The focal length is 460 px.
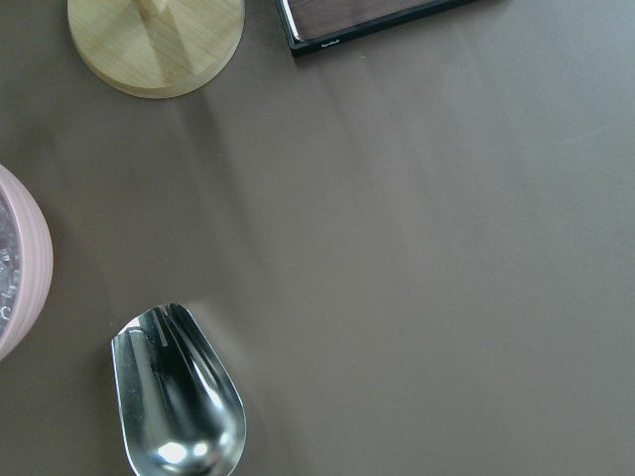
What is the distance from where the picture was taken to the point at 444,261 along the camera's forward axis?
38.8 centimetres

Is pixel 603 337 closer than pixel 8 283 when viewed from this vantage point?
No

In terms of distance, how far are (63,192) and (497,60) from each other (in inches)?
15.31

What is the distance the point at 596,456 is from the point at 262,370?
29.0cm

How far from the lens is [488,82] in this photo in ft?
1.282

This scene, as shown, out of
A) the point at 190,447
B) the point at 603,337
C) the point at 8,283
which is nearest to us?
the point at 8,283

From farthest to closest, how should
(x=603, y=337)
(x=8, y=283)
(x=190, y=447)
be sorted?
1. (x=603, y=337)
2. (x=190, y=447)
3. (x=8, y=283)

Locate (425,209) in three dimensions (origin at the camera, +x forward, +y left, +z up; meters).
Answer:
(0.389, -0.090, 0.023)

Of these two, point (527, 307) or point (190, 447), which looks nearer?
point (190, 447)

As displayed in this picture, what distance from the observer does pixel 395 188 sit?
390 mm

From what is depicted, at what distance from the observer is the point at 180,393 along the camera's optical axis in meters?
0.366

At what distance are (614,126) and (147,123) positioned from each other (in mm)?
399

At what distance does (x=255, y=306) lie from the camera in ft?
1.279

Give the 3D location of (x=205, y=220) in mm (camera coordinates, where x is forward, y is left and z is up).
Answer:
(392, 96, 14)

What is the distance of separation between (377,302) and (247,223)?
0.129 meters

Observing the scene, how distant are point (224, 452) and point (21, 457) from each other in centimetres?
18.5

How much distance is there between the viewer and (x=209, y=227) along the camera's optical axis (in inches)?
15.42

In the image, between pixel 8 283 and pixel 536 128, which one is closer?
pixel 8 283

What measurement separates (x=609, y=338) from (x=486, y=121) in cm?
21.0

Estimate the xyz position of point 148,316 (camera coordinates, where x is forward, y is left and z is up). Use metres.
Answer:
(0.382, 0.142, -0.067)

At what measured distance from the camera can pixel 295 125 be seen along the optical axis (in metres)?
0.392

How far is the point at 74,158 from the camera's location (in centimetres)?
39.4

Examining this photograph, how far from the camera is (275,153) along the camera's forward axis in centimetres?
39.2
